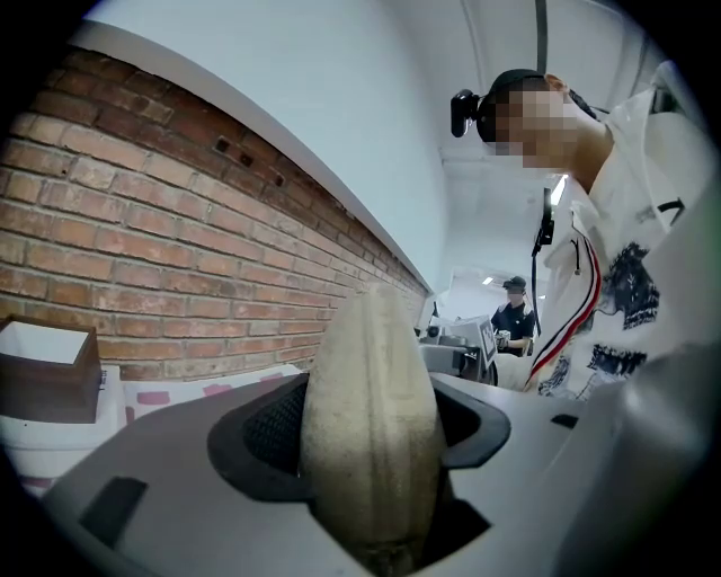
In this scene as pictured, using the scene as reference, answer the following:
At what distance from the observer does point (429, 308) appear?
8.736ft

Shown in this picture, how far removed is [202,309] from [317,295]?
420 millimetres

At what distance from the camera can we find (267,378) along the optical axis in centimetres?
49.6

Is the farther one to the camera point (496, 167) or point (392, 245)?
point (496, 167)

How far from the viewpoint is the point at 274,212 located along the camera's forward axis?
45.7cm

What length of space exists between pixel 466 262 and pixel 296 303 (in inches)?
111.57

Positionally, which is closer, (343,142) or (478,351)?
(478,351)

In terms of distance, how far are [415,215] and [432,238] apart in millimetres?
653

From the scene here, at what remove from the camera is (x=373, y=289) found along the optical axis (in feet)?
0.38

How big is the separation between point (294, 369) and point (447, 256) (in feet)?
9.36

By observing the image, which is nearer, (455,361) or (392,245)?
(455,361)

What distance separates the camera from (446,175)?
184.3 cm

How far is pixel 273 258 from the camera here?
497mm

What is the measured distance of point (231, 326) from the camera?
0.42 meters

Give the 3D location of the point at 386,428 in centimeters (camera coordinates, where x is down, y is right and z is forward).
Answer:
(6.4, 1.3, 6.7)

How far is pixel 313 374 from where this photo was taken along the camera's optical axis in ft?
0.29

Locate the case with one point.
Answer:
(372,441)

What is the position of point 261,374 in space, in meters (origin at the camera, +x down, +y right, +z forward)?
(0.279, -0.330, 0.500)
